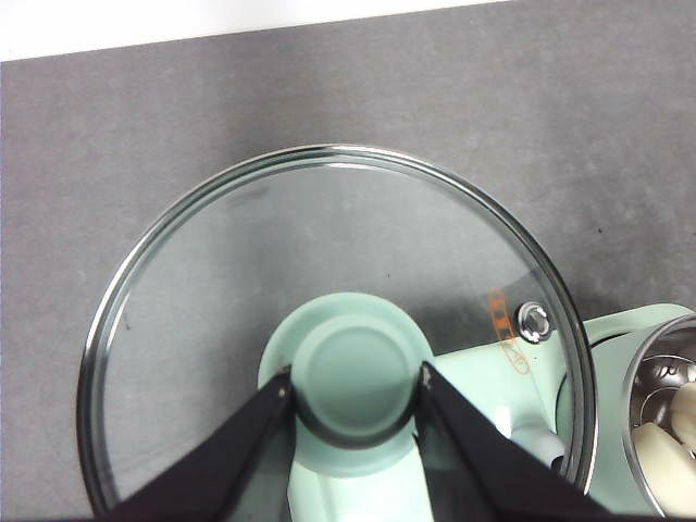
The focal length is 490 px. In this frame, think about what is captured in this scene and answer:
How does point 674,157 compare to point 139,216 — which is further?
point 674,157

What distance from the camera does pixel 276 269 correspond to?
453 mm

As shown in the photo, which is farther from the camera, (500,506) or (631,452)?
(631,452)

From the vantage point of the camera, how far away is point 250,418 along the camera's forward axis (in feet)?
0.306

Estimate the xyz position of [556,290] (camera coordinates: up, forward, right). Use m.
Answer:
(-0.010, 0.166, 0.067)

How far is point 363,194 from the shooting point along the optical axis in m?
0.483

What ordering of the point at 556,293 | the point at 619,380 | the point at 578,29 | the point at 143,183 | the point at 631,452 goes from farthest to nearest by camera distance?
the point at 578,29 → the point at 143,183 → the point at 619,380 → the point at 631,452 → the point at 556,293

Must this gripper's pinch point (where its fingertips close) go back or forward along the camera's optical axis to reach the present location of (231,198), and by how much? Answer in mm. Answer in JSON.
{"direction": "forward", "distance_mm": 42}

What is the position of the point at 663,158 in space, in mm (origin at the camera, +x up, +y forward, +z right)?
(112, 535, 332)

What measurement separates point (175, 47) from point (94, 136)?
12.6 cm

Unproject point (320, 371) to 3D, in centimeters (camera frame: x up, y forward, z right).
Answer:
(-2.5, 11.0, -0.8)

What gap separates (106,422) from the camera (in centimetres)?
15.0

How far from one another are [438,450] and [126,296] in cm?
11.0

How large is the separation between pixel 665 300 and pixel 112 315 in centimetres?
50.5

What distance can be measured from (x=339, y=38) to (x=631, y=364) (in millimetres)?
425

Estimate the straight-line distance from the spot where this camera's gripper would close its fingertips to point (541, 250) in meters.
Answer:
0.084

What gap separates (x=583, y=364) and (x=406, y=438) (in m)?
0.076

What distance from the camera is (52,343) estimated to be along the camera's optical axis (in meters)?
0.412

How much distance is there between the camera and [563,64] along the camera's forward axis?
55.9 cm

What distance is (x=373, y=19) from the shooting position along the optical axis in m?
0.550

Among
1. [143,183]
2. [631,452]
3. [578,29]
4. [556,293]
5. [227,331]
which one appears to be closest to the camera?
[556,293]

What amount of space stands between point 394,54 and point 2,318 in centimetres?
45.1

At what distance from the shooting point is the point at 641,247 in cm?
50.1

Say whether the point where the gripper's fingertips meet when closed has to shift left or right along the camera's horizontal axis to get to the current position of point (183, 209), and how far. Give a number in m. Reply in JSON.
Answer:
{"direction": "left", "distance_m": 0.056}

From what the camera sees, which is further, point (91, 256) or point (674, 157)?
point (674, 157)

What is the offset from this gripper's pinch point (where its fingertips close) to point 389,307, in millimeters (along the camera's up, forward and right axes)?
(18, 1, 7)

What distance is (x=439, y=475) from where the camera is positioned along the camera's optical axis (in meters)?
0.094
